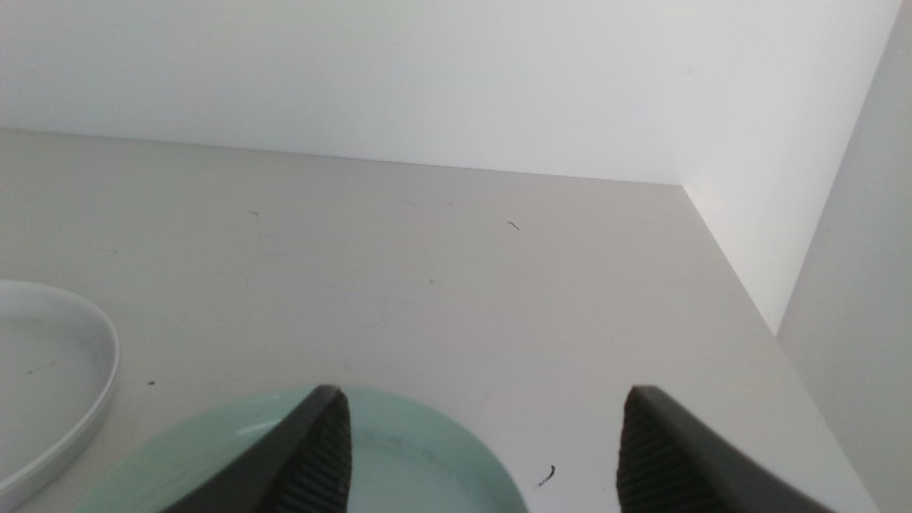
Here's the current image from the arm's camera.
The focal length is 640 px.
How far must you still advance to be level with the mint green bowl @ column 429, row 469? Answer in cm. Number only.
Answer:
15.4
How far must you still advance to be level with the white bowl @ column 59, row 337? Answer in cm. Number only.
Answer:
23.5
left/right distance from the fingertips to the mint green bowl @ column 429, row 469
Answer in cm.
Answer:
left by 2.0
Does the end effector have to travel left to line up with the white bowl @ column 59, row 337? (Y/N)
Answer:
Y.
